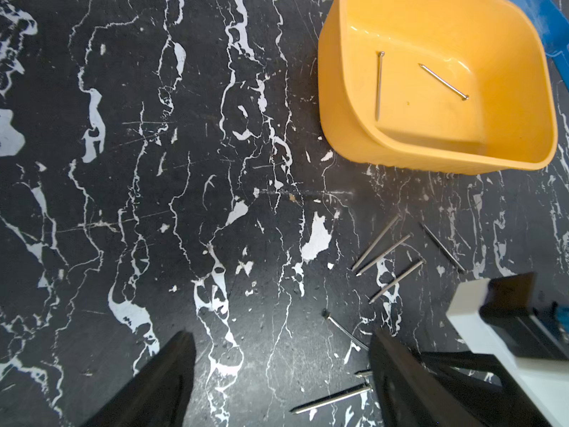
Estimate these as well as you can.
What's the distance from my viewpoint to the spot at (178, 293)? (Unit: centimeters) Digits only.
17.3
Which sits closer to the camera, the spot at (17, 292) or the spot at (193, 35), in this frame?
spot at (17, 292)
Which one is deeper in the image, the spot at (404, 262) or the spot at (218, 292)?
spot at (404, 262)
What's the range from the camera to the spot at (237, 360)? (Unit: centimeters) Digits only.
18.0
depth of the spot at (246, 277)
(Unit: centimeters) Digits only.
18.8
